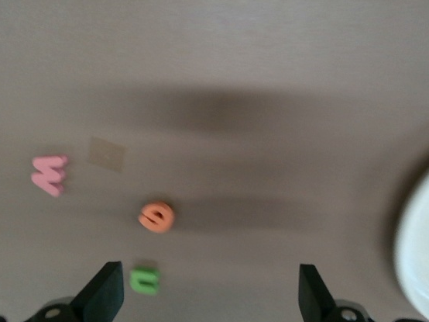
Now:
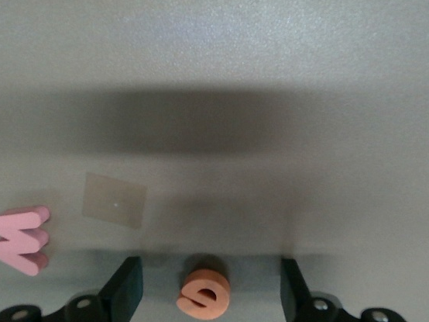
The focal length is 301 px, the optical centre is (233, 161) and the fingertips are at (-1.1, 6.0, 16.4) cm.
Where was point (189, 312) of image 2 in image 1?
[145, 225]
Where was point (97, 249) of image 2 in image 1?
[95, 183]
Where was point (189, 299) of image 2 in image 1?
[146, 217]
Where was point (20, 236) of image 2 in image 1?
[50, 171]
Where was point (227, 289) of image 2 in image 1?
[171, 214]
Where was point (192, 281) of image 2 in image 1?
[149, 206]
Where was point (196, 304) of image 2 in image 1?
[150, 220]
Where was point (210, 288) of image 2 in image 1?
[160, 212]
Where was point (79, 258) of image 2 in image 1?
[83, 188]
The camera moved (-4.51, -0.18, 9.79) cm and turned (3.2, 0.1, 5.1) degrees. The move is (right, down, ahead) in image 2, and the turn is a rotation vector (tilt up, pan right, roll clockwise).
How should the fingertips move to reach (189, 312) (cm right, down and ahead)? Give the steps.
In image 1: (145, 225)
Lens distortion: small
Corrected for the turn = (145, 225) rotated by (-3.2, -0.1, -5.1) degrees = (150, 251)
Shift in y = 251 - 312 = -61 px
Pixels from centre = 251 - 161 = 90 px
Depth = (focal length × move down - pixels from centre × move ahead) / shift = (301 × (-0.18) - 90 × 9.79) / (-61) = (-54.18 - 881.1) / (-61) = -935.28 / (-61) = 15.3 cm
Right of the camera = (x - centre x) × depth / focal length = (189 - 233) × 15.3 / 301 = -2.2 cm
Down from the camera = (y - centre y) × depth / focal length = (312 - 161) × 15.3 / 301 = 7.7 cm
Offset = (right, down, depth) - fingertips = (-2.2, 7.7, 15.3) - (-1.1, 6.0, 16.4) = (-1.1, 1.7, -1.1) cm
Is that point where the fingertips would close? maybe
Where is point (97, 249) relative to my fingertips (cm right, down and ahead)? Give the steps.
In image 1: (95, 183)
Lens distortion: small
Corrected for the turn = (95, 183) rotated by (-3.2, -0.1, -5.1) degrees = (97, 212)
Shift in y = 212 - 249 = -37 px
Pixels from centre = 212 - 161 = 51 px
Depth = (focal length × move down - pixels from centre × move ahead) / shift = (301 × (-0.18) - 51 × 9.79) / (-37) = (-54.18 - 499.29) / (-37) = -553.47 / (-37) = 15.0 cm
Right of the camera = (x - centre x) × depth / focal length = (97 - 233) × 15.0 / 301 = -6.8 cm
Down from the camera = (y - centre y) × depth / focal length = (249 - 161) × 15.0 / 301 = 4.4 cm
Offset = (right, down, depth) - fingertips = (-6.8, 4.4, 15.0) - (-1.1, 6.0, 16.4) = (-5.7, -1.6, -1.4) cm
Is that point where the fingertips would close? no
